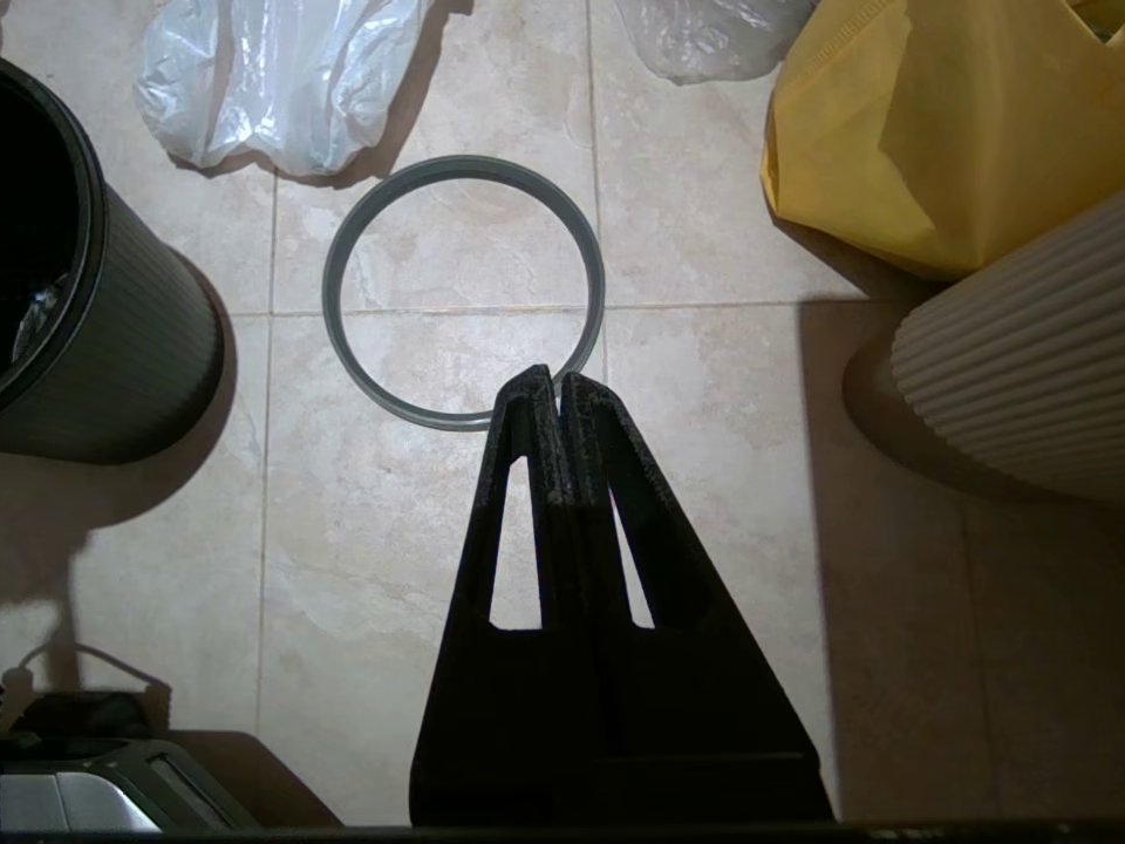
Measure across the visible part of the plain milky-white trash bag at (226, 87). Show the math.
Real size ≈ 23.2 cm
Opposite edges: (135, 87), (397, 87)
Size in the image = 397 - 135 = 262 px
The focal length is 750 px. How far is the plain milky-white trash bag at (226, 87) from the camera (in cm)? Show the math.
Distance = focal length × real size / size in the image = 750 × 23.2 / 262 = 66.4 cm
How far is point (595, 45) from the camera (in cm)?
72.7
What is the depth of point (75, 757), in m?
0.40
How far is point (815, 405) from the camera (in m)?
0.67
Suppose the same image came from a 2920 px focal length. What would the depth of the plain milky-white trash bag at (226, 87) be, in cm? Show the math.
Distance = focal length × real size / size in the image = 2920 × 23.2 / 262 = 258.6 cm
